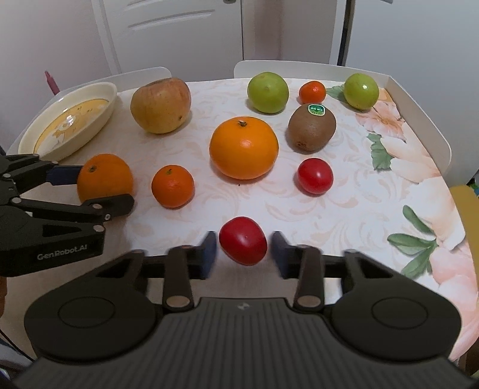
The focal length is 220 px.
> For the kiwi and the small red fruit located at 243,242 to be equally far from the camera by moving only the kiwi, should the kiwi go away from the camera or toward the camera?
toward the camera
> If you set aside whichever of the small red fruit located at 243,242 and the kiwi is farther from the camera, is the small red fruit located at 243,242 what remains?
yes
